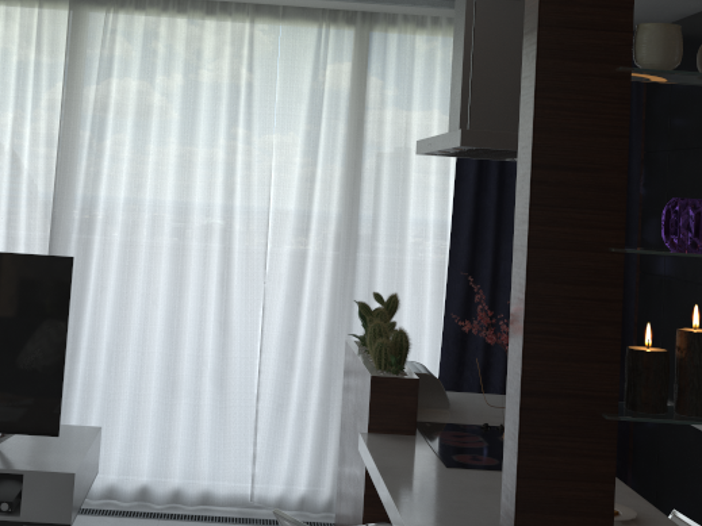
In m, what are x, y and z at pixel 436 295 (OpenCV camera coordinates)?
(0.43, 0.16, 6.23)

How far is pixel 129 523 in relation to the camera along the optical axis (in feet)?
19.1

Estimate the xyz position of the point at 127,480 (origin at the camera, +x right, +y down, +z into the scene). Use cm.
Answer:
(-111, 107, 613)

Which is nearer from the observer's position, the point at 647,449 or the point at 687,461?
the point at 687,461

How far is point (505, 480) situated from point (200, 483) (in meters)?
4.10

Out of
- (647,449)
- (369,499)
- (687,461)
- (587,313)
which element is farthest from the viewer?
(647,449)

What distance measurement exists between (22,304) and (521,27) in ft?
7.43

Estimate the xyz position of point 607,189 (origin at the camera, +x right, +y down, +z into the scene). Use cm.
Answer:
(46, -13, 219)

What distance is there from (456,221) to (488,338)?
3786 mm

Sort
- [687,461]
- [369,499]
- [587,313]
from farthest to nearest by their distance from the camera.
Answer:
[687,461], [369,499], [587,313]

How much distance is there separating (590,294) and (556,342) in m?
0.11

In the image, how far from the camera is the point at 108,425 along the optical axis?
6.10m

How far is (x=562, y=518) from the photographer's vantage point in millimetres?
2216

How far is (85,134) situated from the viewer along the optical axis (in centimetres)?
606

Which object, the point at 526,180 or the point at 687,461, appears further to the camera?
the point at 687,461

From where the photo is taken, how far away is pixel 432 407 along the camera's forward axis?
5.05 m

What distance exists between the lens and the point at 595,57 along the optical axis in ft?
7.13

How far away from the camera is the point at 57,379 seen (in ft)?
15.7

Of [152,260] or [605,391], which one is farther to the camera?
[152,260]

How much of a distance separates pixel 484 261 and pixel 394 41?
1224 millimetres

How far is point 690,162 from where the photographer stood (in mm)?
5543

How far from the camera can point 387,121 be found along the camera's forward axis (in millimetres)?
6208

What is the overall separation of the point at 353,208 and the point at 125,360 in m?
1.38
